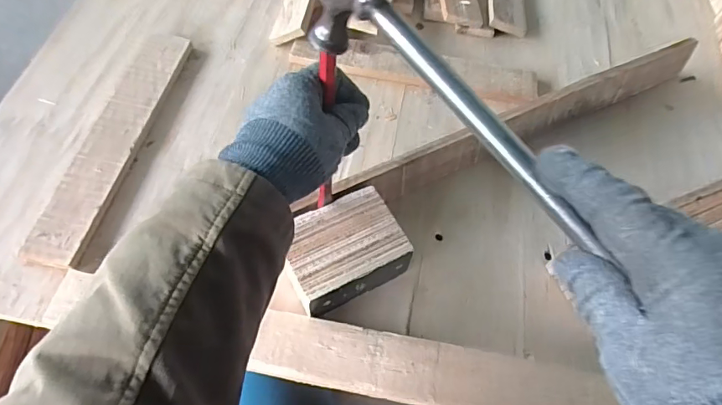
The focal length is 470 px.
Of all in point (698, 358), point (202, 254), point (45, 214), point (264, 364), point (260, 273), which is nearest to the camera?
point (698, 358)

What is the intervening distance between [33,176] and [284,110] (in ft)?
1.349

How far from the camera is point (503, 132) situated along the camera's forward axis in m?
0.255

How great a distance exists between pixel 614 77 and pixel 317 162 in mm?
494

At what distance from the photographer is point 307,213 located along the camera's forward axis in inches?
19.41

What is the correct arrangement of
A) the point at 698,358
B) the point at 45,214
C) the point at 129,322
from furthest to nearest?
1. the point at 45,214
2. the point at 129,322
3. the point at 698,358

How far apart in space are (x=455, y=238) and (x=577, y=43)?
42.4cm

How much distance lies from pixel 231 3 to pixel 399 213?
1.482 ft

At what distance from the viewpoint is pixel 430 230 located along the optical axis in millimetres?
555

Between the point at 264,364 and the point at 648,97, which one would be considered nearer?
the point at 264,364

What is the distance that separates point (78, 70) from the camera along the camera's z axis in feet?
2.143

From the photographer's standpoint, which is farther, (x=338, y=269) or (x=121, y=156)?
(x=121, y=156)

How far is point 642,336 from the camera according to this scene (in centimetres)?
19.6

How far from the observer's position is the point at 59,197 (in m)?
0.535

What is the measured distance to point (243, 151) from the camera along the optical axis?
1.067ft

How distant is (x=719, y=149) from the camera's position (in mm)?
632

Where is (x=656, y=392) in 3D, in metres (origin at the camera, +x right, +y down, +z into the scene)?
(0.118, 0.076, 0.189)

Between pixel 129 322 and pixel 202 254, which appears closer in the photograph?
pixel 129 322

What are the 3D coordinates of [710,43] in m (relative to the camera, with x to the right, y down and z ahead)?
(0.552, -0.252, 0.746)

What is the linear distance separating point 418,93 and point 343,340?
0.368 m

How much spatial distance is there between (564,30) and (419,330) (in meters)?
0.565

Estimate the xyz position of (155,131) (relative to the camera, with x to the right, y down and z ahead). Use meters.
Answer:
(-0.262, -0.090, 0.602)

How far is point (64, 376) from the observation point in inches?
9.42
